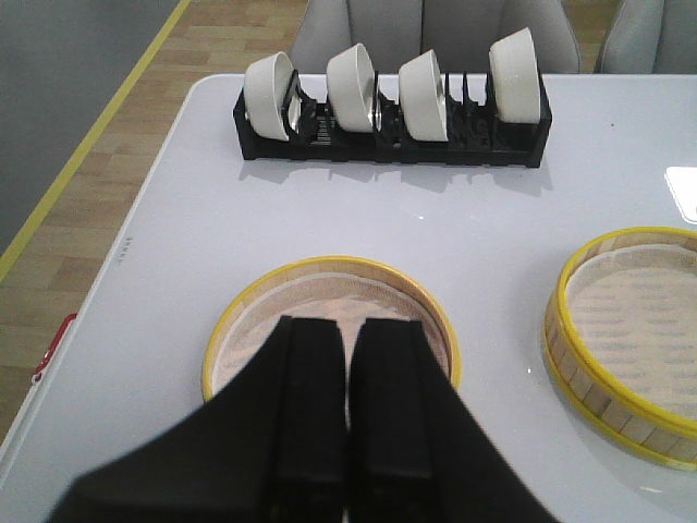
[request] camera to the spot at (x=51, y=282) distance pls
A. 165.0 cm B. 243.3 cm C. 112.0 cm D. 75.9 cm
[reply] A
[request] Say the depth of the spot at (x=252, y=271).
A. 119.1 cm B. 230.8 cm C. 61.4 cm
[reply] C
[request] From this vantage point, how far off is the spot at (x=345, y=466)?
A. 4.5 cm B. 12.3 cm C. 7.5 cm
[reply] C
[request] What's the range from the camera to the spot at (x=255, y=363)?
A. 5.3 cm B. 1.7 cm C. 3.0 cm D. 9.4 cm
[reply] D
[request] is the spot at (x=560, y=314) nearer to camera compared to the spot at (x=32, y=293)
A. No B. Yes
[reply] B
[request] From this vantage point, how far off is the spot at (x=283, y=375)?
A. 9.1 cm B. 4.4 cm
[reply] A
